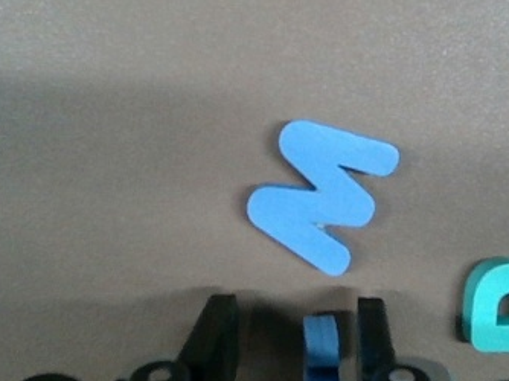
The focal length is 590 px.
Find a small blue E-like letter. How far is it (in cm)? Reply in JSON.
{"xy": [291, 217], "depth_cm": 15.5}
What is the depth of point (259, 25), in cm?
15.9
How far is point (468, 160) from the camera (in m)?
0.167
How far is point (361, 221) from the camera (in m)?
0.158
